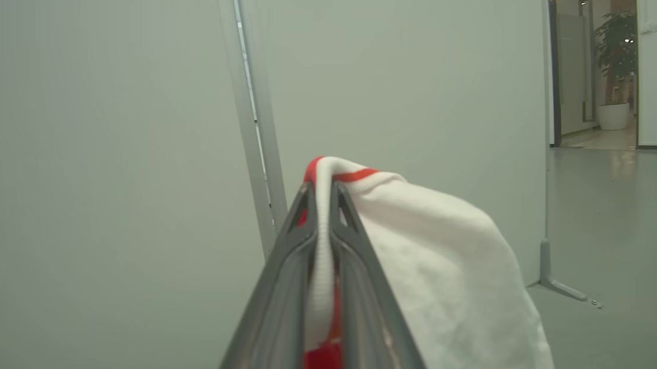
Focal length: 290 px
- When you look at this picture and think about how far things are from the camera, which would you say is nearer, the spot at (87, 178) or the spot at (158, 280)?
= spot at (87, 178)
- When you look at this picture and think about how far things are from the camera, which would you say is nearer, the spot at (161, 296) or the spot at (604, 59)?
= spot at (161, 296)
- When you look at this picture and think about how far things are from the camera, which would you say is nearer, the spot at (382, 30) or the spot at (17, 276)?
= spot at (17, 276)
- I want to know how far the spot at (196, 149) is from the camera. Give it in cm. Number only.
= 56.5
